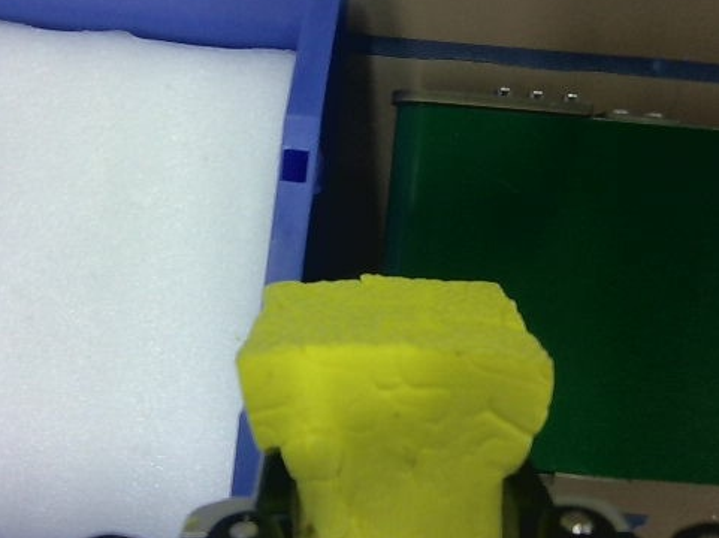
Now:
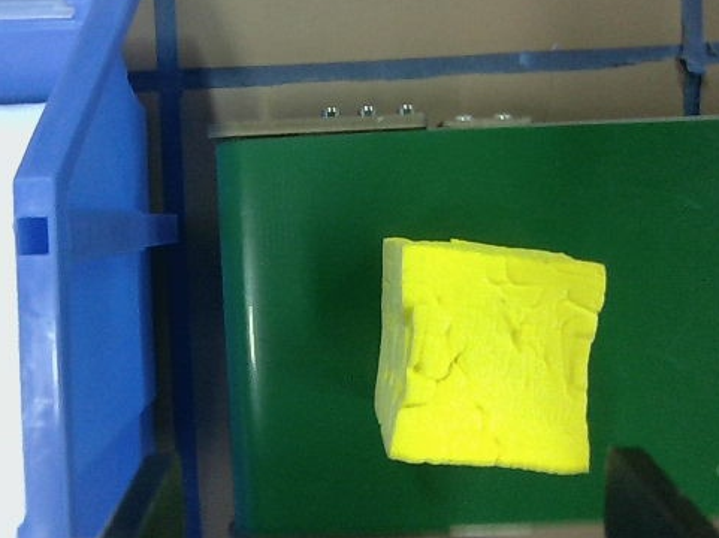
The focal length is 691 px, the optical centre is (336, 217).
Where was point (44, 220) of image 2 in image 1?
moved
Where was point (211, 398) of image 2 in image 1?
hidden
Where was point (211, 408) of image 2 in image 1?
hidden
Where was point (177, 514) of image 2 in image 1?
on the gripper
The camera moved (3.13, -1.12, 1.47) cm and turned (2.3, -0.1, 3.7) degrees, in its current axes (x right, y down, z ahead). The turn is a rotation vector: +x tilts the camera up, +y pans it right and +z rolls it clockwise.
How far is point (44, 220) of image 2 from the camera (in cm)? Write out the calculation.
In image 1: it moved, so can't triangulate
Depth by eye ~ 19.8 cm
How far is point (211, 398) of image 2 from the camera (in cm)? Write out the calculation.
In image 1: hidden, so can't triangulate
Depth by eye ~ 32.3 cm
